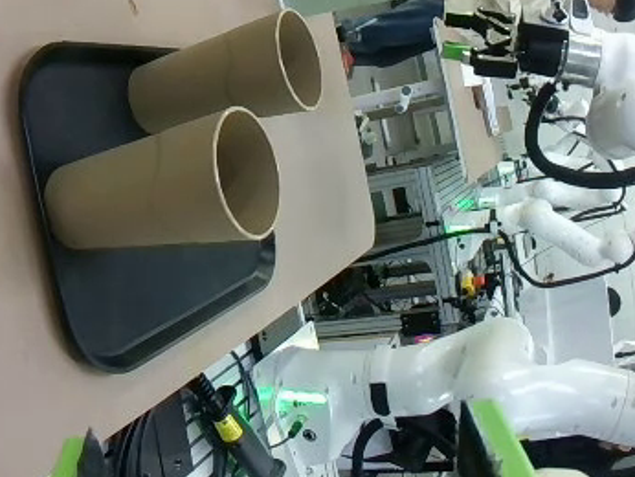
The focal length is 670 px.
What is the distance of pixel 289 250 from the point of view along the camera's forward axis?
2.637 feet

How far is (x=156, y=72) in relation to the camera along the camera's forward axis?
53.6cm

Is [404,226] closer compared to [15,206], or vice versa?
[15,206]

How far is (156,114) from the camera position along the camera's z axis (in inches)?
21.52

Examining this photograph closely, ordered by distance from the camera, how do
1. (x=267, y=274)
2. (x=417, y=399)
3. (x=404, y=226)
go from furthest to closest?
(x=404, y=226)
(x=417, y=399)
(x=267, y=274)

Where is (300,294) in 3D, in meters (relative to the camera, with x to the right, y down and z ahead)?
(-0.021, 0.070, 0.822)

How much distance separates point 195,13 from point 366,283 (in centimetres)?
235.7

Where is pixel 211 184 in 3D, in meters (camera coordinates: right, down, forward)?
(-0.063, -0.032, 0.392)

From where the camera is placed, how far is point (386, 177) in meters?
2.591

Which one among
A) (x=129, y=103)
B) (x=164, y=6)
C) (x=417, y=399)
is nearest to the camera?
(x=129, y=103)

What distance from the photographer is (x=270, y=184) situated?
1.498 ft

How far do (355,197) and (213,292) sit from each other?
0.439 metres

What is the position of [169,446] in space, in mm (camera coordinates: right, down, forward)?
(-175, 253, 764)

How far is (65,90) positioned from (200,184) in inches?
6.50

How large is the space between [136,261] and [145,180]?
0.470ft

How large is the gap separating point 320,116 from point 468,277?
72.24 inches

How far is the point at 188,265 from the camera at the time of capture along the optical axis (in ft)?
1.984

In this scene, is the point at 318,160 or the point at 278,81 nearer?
the point at 278,81

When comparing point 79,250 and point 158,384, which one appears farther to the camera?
point 158,384

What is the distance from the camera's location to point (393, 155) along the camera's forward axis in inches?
108.50

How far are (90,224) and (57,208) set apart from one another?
0.100 feet

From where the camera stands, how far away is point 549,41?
0.784 metres

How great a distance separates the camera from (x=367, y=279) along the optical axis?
294.3cm
